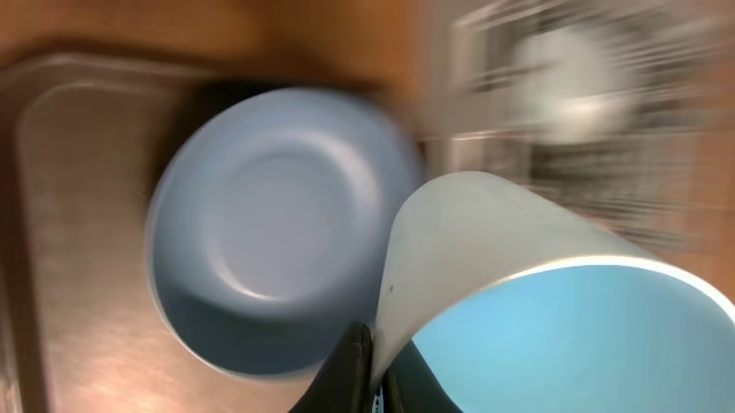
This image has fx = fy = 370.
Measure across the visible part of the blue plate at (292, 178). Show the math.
Actual size: about 19.8 cm
Edges: (224, 368), (321, 91)
Size in pixels = sqrt((321 - 224)^2 + (368 - 91)^2) = 293 px
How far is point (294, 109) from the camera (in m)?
0.27
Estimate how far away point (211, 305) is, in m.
0.27
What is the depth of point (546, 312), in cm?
12.7
